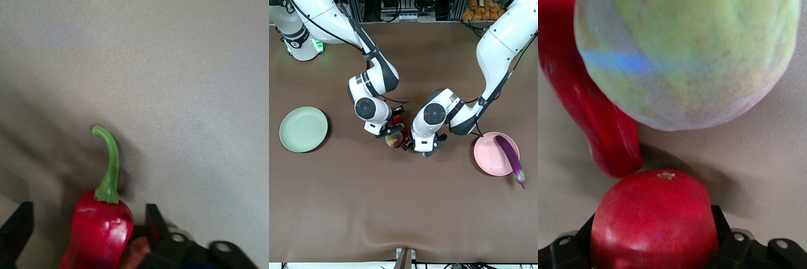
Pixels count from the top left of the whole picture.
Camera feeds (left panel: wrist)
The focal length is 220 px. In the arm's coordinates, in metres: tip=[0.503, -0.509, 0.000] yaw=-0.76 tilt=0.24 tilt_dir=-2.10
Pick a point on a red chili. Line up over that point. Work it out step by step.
Red chili: at (99, 229)
Where the gripper would land: (89, 219)
Error right in the image ≈ 0.006 m
Error up in the image ≈ 0.014 m (as if seen from straight overhead; perspective puts the point's pixel below the landing spot)
Image right, in the arm's axes = (cos(yaw), sin(yaw)) = (cos(-0.76), sin(-0.76)) = (0.725, -0.689)
Image up, in the arm's axes = (-sin(yaw), cos(yaw)) = (0.689, 0.725)
Move = error right × image right + error up × image up = 0.006 × (0.725, -0.689) + 0.014 × (0.689, 0.725) = (0.014, 0.006) m
Target = tip + move = (0.503, -0.509) + (0.014, 0.006) = (0.517, -0.503) m
Distance to move = √(0.014² + 0.006²) = 0.015 m
Lined up already (within 0.02 m)? 0.015 < 0.02, so yes
